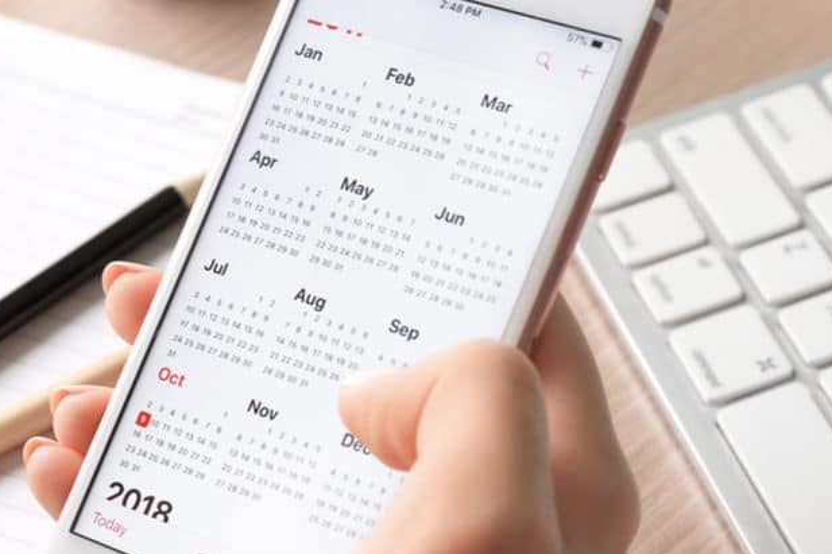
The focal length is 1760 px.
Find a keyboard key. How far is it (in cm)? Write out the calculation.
Pixel: (730, 181)
Edge pixels: (682, 126), (776, 235)
Size in pixels = √((776 - 682)² + (235 - 126)²) = 144 px
True size ≈ 3.8 cm
Distance = focal length · true size / size in pixels = 1760 · 3.8 / 144 = 46.4 cm
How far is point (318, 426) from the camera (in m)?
0.39
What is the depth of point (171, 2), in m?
0.56
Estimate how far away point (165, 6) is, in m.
0.56
